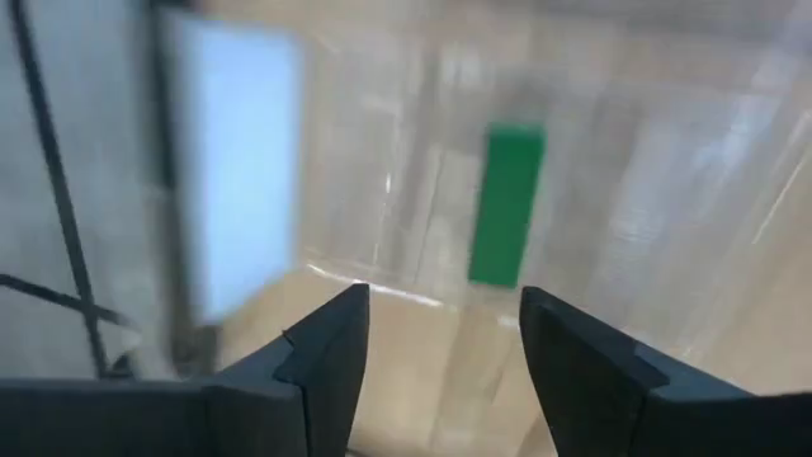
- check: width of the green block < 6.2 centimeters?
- yes
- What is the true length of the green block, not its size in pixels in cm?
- 8.4 centimeters
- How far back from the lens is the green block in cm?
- 19.1 centimeters
